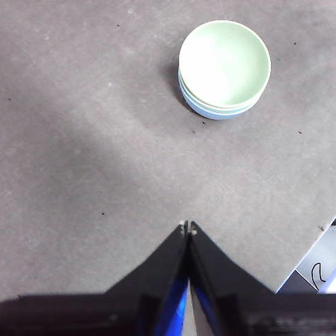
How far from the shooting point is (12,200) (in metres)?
0.47

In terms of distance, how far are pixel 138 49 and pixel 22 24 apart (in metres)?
0.21

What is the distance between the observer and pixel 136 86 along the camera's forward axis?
0.55 m

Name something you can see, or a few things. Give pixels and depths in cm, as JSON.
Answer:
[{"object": "stacked bowls", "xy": [225, 68], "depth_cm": 53.0}]

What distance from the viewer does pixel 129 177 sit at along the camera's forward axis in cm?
49.0

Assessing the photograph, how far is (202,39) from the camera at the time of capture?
514mm

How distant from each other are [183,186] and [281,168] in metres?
0.16

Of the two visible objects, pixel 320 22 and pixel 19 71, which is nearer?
pixel 19 71

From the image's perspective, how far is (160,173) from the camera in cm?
49.4

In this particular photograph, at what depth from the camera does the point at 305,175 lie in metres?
0.50

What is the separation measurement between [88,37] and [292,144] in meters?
0.40

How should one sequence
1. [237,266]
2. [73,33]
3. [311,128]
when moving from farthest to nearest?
[73,33] → [311,128] → [237,266]

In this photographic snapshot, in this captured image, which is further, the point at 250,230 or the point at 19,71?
the point at 19,71

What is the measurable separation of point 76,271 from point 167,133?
24.5 centimetres

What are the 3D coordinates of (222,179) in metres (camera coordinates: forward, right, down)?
(0.494, 0.085, 0.018)

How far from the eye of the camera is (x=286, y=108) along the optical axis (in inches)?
21.39

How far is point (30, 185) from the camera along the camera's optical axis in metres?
0.48

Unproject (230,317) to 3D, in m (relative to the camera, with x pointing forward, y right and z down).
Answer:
(0.061, 0.012, 0.029)
